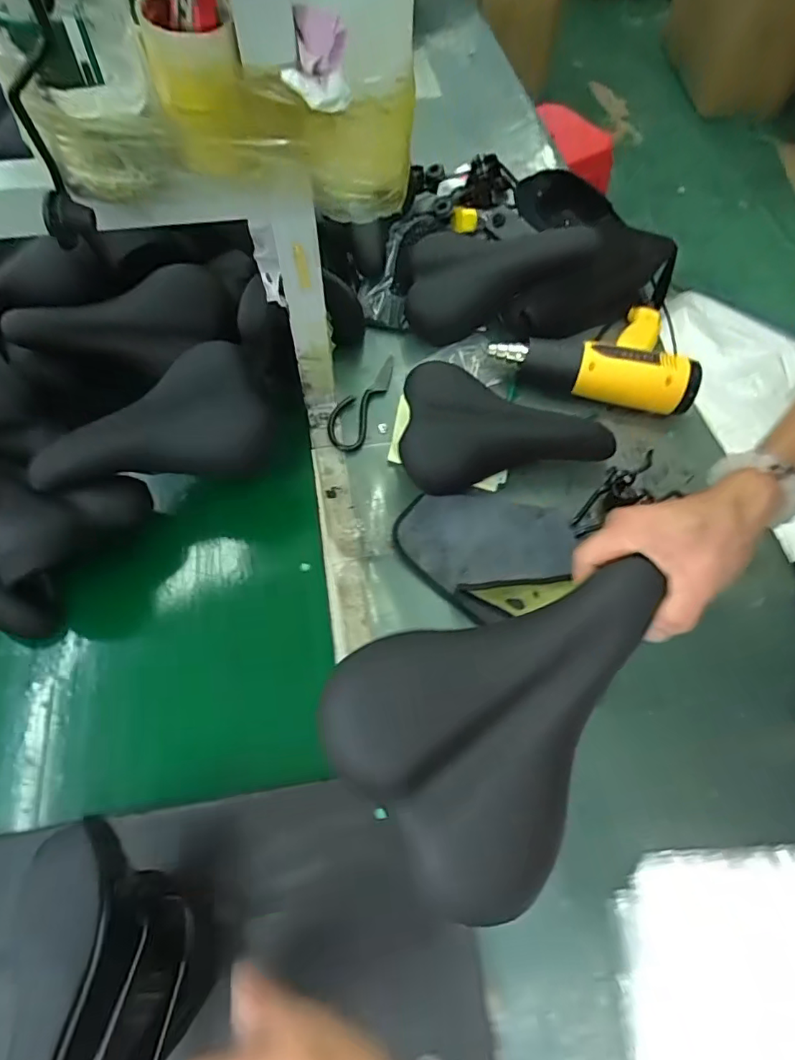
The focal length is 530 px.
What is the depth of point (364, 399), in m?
0.711
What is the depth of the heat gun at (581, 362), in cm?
74.7
